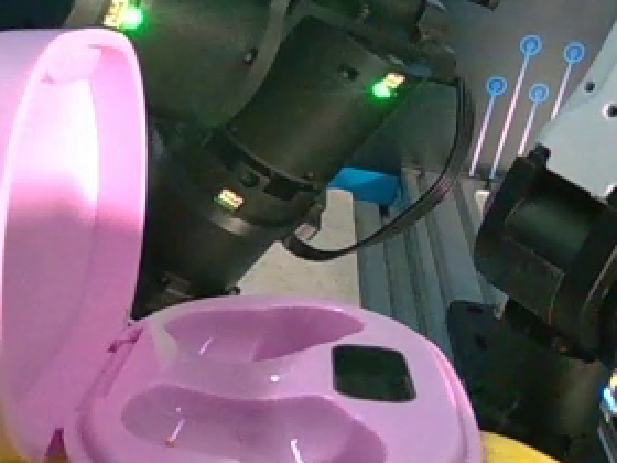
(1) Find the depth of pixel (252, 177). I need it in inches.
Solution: Roughly 9.9 in.
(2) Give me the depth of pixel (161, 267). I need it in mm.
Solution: Roughly 270 mm.
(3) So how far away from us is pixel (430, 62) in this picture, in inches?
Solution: Roughly 9.7 in.
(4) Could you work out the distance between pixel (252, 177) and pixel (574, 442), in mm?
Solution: Roughly 285 mm.
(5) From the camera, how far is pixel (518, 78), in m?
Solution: Roughly 0.718 m.
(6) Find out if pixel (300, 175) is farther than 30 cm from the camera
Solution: No.
